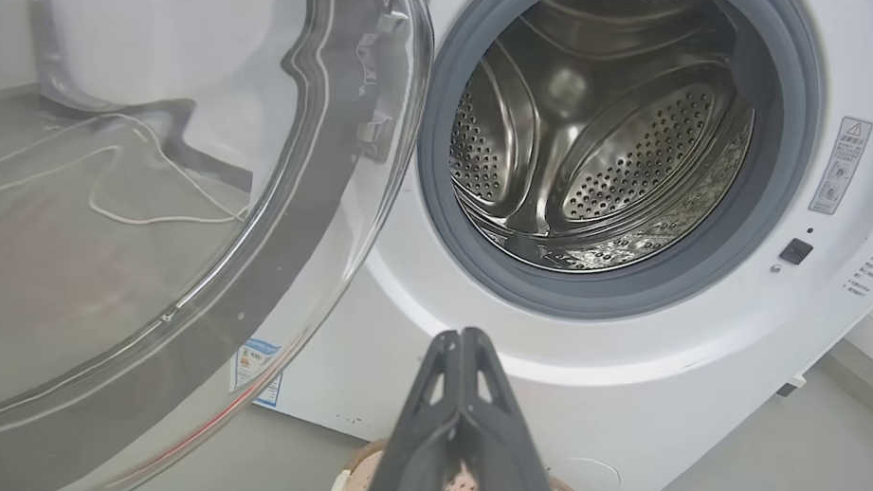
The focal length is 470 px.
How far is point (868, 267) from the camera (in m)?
0.42
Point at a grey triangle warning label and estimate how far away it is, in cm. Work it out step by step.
Location: (854, 128)
Edges: (823, 212), (859, 120)
Apparent size = sqrt((859 - 823)**2 + (212 - 120)**2) = 99 px
Real size ~ 8.1 cm
Depth = focal length * real size / apparent size = 470 * 8.1 / 99 = 38.5 cm
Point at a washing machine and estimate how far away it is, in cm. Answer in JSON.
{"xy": [791, 102], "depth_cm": 36.7}
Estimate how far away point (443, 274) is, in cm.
49.5
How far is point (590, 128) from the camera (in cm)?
75.5
